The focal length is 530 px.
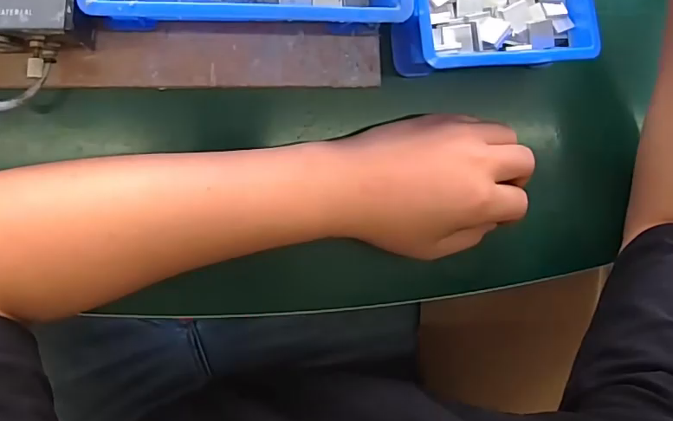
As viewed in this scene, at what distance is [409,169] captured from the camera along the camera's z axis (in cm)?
32.3

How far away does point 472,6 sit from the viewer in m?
0.35

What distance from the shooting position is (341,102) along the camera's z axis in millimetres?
363

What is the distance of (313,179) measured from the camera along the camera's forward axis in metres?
0.31

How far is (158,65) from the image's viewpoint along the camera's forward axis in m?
0.32

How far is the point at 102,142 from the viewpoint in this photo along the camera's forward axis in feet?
1.08

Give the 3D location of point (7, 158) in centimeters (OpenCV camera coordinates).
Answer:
(-21.9, -2.6, 30.8)

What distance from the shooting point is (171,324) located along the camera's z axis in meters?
0.55

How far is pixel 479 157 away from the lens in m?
0.34

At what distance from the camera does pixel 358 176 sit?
12.42 inches
